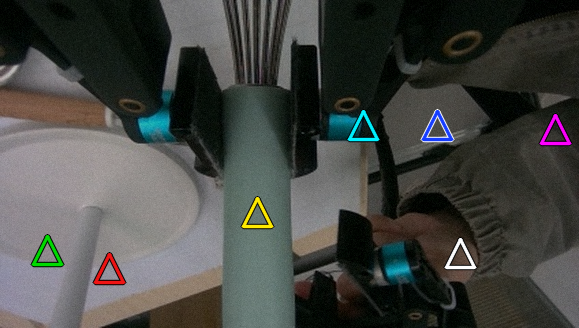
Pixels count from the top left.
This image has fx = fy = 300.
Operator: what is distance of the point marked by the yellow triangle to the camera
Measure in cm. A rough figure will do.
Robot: 9 centimeters
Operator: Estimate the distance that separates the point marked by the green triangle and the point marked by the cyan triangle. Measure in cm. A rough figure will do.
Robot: 38 centimeters
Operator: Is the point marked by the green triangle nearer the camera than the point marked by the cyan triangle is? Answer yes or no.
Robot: No
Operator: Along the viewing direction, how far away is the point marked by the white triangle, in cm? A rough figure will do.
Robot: 24 centimeters
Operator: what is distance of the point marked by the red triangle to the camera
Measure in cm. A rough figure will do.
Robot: 39 centimeters
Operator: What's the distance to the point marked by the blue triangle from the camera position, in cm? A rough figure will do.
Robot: 141 centimeters
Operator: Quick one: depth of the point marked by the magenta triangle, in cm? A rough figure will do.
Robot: 29 centimeters
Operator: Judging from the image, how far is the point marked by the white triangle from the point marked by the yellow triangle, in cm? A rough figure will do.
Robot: 22 centimeters
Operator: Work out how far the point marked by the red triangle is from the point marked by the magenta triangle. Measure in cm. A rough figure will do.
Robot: 54 centimeters
